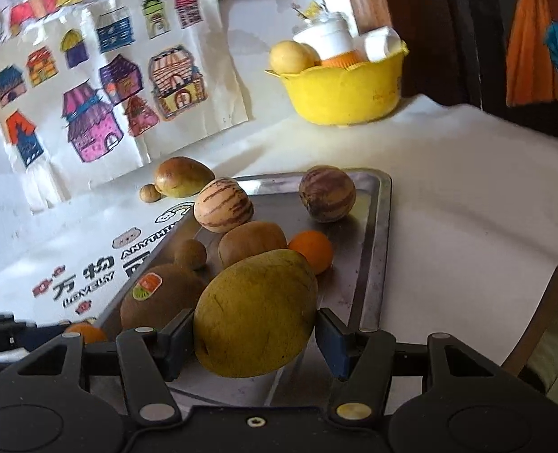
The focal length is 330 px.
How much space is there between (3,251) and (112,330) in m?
0.34

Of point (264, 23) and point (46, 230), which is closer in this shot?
point (46, 230)

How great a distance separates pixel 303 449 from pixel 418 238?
0.22 metres

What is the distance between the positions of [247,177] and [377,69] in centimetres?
22.0

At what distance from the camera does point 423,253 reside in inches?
8.93

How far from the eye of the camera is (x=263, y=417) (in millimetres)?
54

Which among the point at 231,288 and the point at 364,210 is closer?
the point at 231,288

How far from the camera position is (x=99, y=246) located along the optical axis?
14.45 inches

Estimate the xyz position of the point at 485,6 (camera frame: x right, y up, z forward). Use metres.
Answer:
(0.448, 0.469, 0.496)

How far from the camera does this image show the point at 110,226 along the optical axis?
40.3 cm

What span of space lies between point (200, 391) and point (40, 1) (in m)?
0.51

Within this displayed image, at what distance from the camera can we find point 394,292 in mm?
207

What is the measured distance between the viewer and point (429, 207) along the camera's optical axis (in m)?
0.27

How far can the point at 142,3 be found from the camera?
37.3 centimetres

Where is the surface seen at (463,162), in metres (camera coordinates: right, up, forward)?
(0.198, 0.069, 0.316)

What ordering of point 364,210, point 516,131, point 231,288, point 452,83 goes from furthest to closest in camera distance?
point 452,83 > point 516,131 > point 364,210 > point 231,288

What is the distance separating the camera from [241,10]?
0.46 m

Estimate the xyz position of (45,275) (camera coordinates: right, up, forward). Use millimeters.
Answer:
(-290, -60, 344)

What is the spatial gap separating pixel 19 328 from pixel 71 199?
28.9 cm

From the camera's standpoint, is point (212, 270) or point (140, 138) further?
point (140, 138)

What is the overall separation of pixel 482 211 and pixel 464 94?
0.52m

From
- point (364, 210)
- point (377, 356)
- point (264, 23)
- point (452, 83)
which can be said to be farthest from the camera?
point (452, 83)

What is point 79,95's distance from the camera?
0.38m
